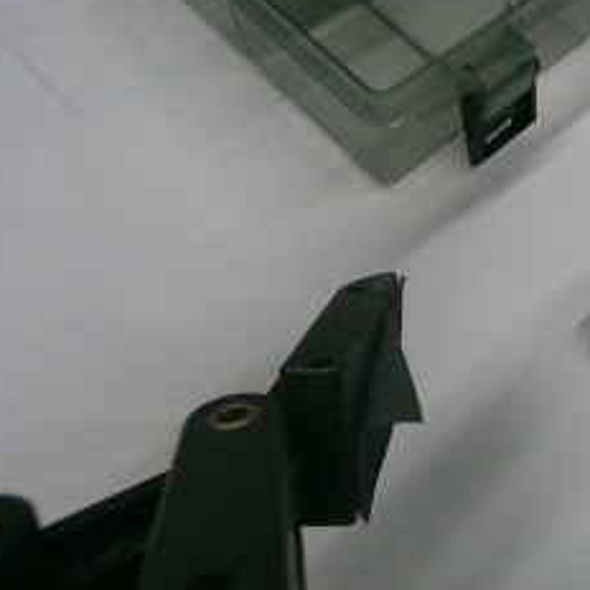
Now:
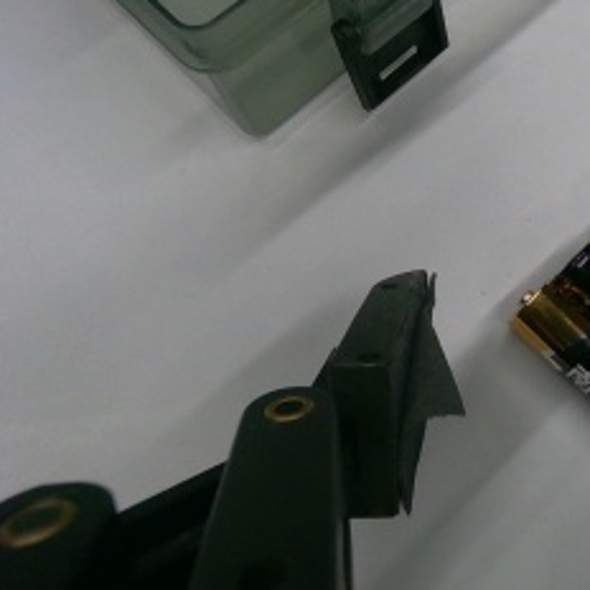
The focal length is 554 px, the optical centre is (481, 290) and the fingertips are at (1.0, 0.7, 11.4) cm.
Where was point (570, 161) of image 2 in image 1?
out of view
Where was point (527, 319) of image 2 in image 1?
out of view
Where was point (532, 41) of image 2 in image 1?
out of view
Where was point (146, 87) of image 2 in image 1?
[295, 148]
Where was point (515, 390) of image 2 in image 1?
out of view
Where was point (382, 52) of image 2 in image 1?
[493, 119]
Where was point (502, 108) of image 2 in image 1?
[577, 168]
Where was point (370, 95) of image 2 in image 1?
[479, 152]
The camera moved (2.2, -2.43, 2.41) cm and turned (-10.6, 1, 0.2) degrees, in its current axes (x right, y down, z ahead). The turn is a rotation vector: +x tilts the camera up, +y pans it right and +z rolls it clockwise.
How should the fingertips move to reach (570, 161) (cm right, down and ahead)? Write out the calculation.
Same point in image 1: out of view, so can't triangulate
Depth by eye ≈ 14.3 cm
Right of the camera = (x - centre x) × depth / focal length = (570 - 481) × 14.3 / 554 = 2.3 cm
Down from the camera = (y - centre y) × depth / focal length = (161 - 290) × 14.3 / 554 = -3.3 cm
From the fingertips = (right, down, depth) - fingertips = (2.3, -3.3, 14.3) - (1.0, 0.7, 11.4) = (1.3, -4.0, 2.9) cm
Is that point where the fingertips would close? no
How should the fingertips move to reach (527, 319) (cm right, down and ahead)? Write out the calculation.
Same point in image 1: out of view, so can't triangulate
Depth by eye ≈ 12.4 cm
Right of the camera = (x - centre x) × depth / focal length = (527 - 481) × 12.4 / 554 = 1.0 cm
Down from the camera = (y - centre y) × depth / focal length = (319 - 290) × 12.4 / 554 = 0.6 cm
From the fingertips = (right, down, depth) - fingertips = (1.0, 0.6, 12.4) - (1.0, 0.7, 11.4) = (0.0, -0.1, 1.0) cm
Is that point where the fingertips would close? maybe
